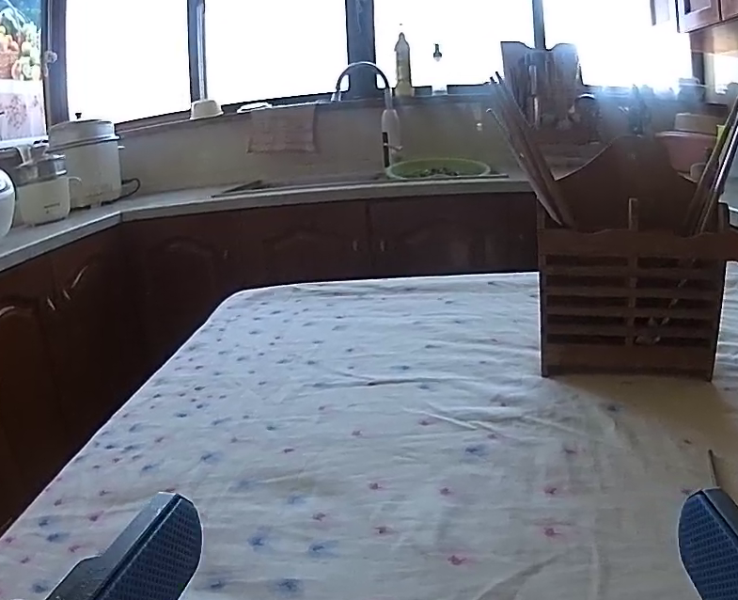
Verify: point x=563, y=66 has smaller depth from the camera than point x=242, y=361. (Y/N)
N
Is it more than 0.71 meters from the camera to point x=288, y=264? (Y/N)
Y
From where the camera is, is point x=410, y=79 the more distant one compared to point x=580, y=465? (Y/N)
Y
Point x=242, y=361 is how far from point x=214, y=208? In metres, please.
1.08 meters
I'd like the distance from the camera to point x=610, y=46. In metres, please.
1.92 meters
Give me the range from the camera to point x=214, y=208. In metres, please.
1.50 meters
